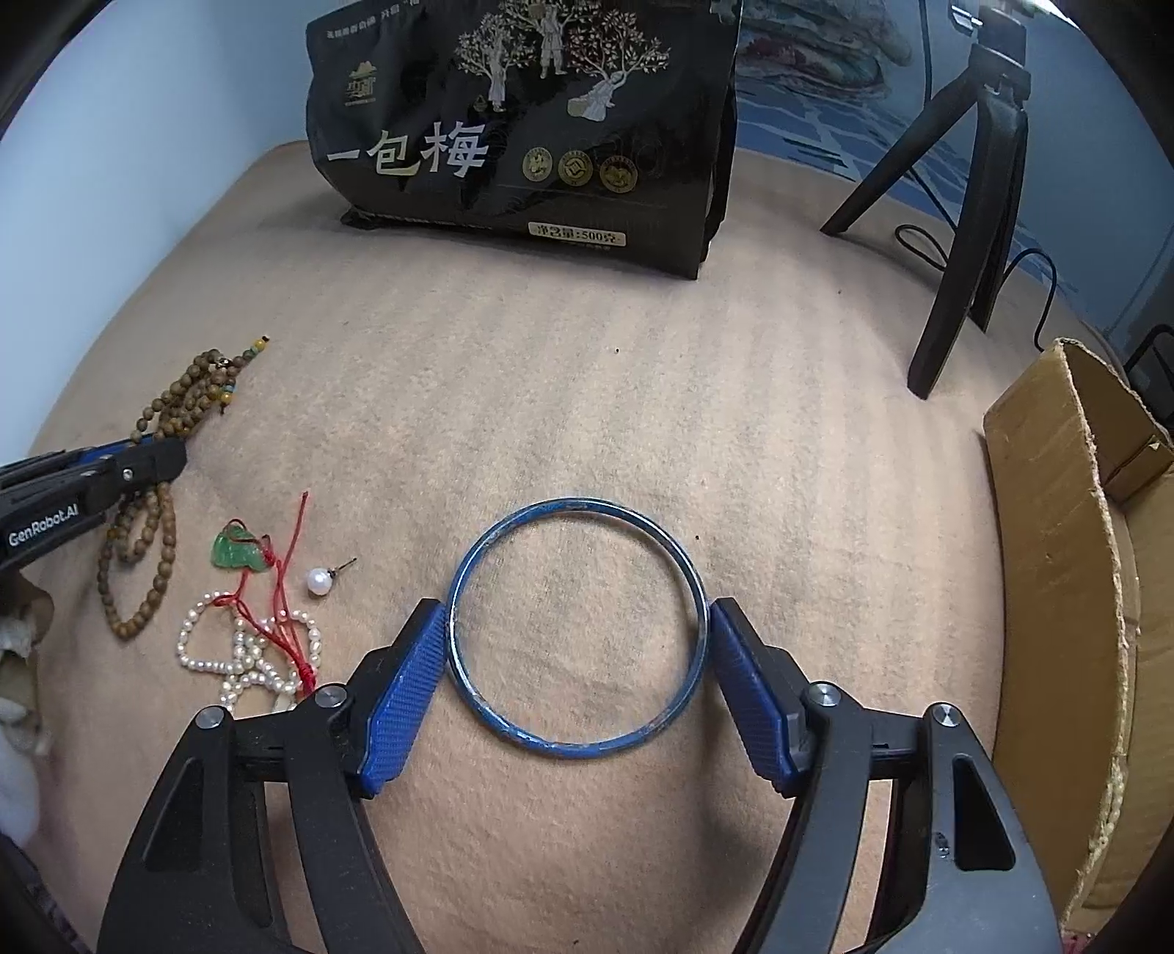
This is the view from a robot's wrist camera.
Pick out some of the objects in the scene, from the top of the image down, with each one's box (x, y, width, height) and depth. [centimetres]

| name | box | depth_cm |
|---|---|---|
| green jade pendant | [211, 521, 58, 51] | 12.9 |
| pearl earring | [306, 557, 51, 41] | 12.1 |
| white pearl bracelet | [176, 591, 145, 121] | 10.9 |

